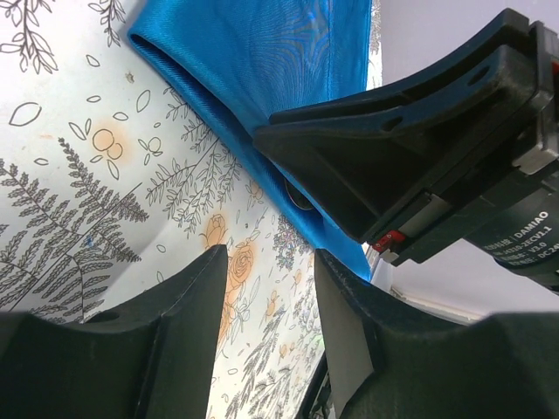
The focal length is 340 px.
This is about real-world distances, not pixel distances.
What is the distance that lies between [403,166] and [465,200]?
0.03 meters

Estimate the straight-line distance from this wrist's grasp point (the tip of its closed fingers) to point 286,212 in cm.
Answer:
10.9

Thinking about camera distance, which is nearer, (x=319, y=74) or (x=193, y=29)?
(x=193, y=29)

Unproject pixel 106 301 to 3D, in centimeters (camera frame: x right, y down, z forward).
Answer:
(-6.9, 3.7, 14.2)

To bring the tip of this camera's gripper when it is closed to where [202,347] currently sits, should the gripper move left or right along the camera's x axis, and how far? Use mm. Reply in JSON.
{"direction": "left", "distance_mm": 19}

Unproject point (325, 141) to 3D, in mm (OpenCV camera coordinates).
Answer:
(25, -33, 160)

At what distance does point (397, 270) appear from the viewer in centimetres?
73.3

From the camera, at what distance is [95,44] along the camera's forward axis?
0.393 ft

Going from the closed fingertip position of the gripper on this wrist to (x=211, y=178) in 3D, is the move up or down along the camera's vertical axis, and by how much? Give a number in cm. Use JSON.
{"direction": "up", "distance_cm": 3.7}

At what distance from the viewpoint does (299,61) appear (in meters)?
0.24

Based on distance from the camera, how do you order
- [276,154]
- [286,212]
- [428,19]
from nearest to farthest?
1. [276,154]
2. [286,212]
3. [428,19]

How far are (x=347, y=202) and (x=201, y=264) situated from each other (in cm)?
8.9

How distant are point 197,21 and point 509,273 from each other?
0.67 meters

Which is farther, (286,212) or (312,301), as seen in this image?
(312,301)

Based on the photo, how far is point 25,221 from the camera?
11.1 centimetres

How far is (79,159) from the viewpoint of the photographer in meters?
0.12

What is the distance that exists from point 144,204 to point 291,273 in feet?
0.56

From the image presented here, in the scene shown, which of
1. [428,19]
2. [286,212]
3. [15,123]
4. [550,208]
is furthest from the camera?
[428,19]

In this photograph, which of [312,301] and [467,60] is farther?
[312,301]

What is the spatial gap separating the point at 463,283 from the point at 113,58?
725 millimetres

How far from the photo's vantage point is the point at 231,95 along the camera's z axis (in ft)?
0.54

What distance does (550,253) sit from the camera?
0.435ft

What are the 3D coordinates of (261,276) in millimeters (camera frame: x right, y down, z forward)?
(-8, 47, 252)

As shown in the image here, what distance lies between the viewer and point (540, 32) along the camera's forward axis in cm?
12.3

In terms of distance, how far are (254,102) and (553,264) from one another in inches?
6.11

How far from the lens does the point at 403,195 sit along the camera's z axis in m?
0.15

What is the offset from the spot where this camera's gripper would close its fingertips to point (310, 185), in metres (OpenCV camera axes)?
(0.021, -0.032, 0.033)
